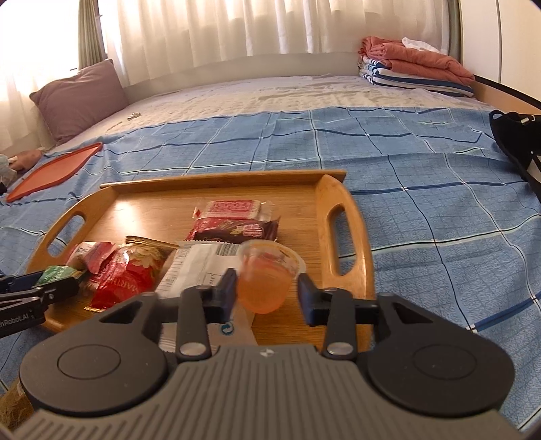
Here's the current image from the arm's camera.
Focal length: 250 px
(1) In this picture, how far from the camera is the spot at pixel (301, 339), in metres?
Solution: 0.158 metres
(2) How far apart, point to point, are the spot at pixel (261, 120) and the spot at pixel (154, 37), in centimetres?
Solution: 128.2 centimetres
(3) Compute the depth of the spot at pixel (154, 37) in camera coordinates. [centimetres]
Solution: 117.5 centimetres
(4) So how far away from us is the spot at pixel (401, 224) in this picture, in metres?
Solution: 0.241 metres
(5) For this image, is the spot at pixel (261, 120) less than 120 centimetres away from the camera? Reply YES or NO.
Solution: YES
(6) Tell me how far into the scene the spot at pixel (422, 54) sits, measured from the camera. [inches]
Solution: 31.4 inches
